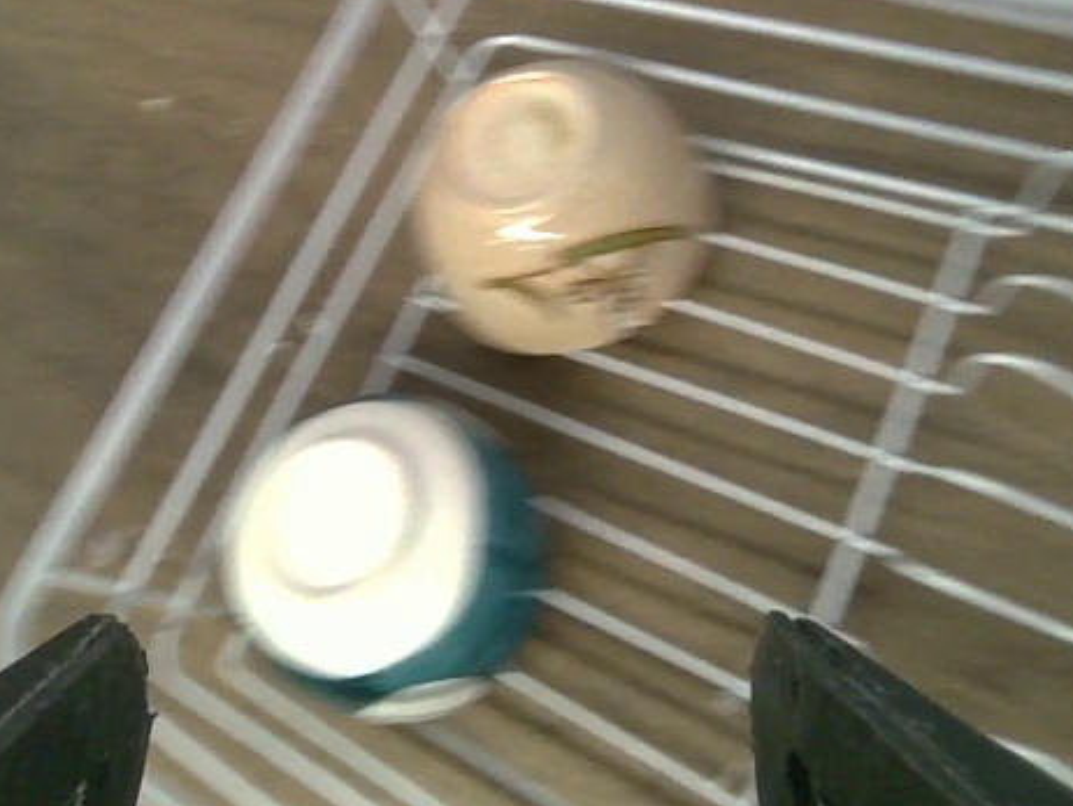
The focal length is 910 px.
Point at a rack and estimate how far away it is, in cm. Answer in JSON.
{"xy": [904, 484], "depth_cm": 31.4}
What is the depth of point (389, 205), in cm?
43.1
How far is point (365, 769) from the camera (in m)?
0.339
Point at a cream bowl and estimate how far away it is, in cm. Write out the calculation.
Position in the image: (560, 207)
Endpoints: (431, 276), (689, 137)
Size in the image = √((689 - 431)² + (276 - 137)²) = 293 px
Actual size ≈ 10.8 cm
Distance = focal length · actual size / size in the image = 910 · 10.8 / 293 = 33.5 cm
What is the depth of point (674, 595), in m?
0.326
